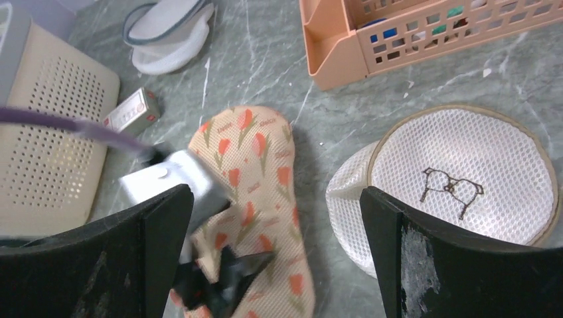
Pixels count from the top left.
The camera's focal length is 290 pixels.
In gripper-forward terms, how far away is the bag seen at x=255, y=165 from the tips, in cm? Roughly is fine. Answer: 14 cm
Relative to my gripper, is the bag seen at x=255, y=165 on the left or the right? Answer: Left
